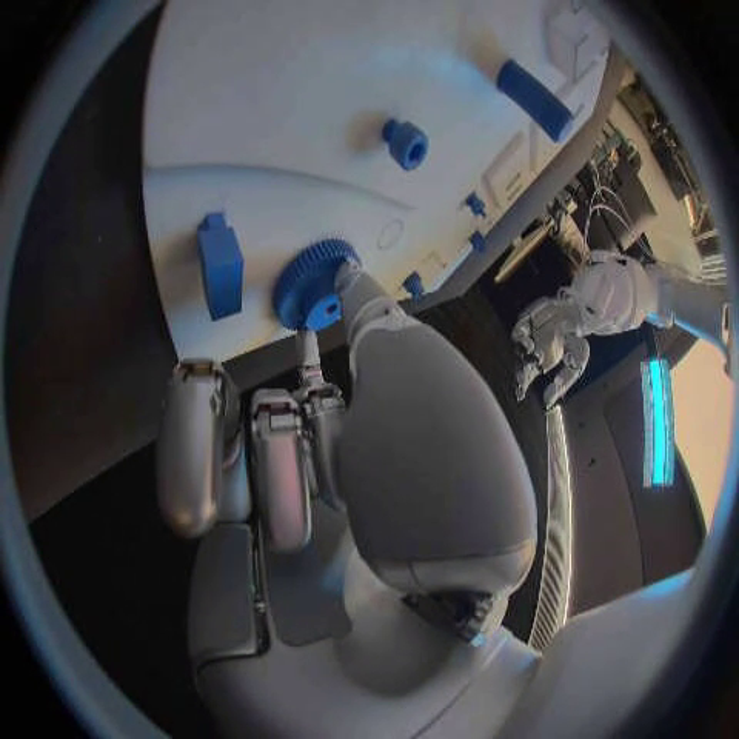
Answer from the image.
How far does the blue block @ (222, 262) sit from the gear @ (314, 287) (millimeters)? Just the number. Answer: 62
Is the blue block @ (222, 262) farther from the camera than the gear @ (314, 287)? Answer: nope
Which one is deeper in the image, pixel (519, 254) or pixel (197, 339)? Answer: pixel (519, 254)
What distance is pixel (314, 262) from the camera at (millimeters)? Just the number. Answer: 99
